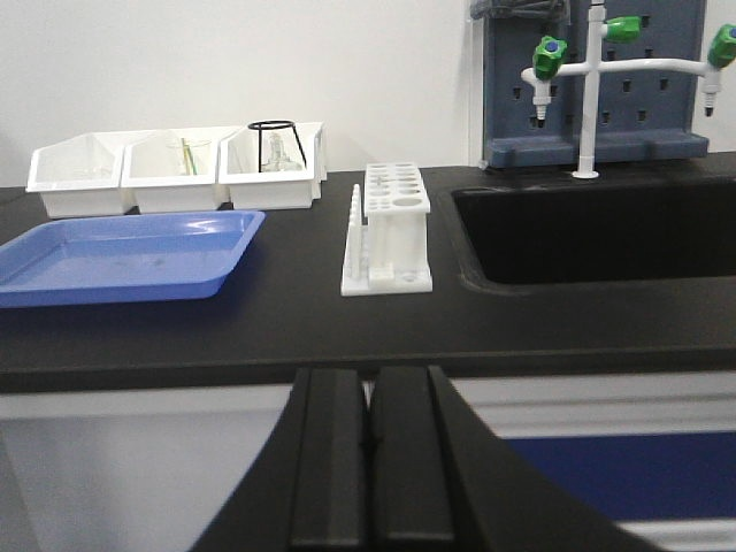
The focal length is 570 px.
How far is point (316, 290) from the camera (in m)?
0.638
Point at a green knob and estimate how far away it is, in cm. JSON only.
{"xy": [547, 60], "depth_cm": 78.6}
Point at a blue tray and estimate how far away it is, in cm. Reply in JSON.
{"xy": [175, 255], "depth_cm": 77.2}
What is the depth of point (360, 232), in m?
0.715
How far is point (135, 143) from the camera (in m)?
0.971
